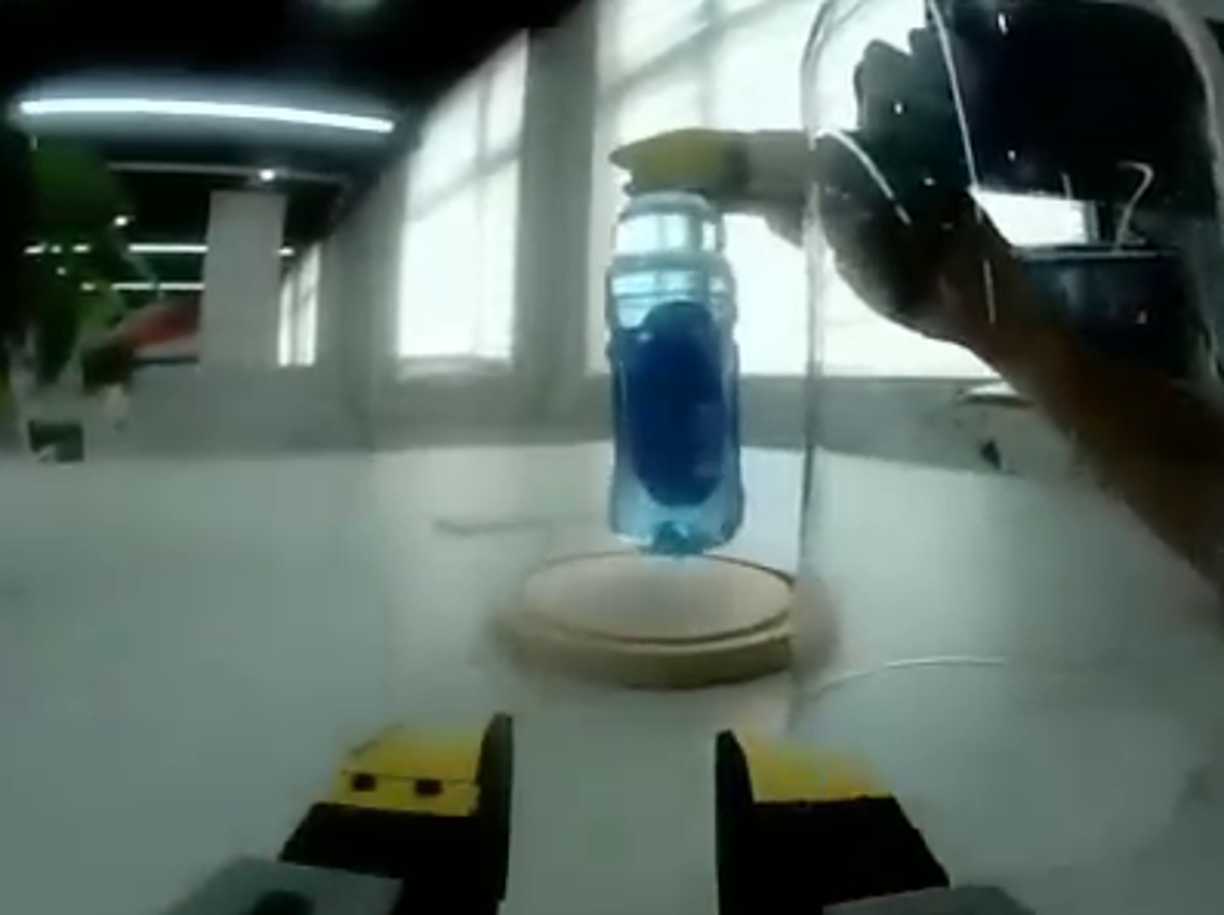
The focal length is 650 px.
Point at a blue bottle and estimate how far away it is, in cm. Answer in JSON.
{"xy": [673, 294], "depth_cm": 30.0}
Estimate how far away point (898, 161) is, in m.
0.31
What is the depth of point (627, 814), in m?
0.18
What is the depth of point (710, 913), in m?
0.13
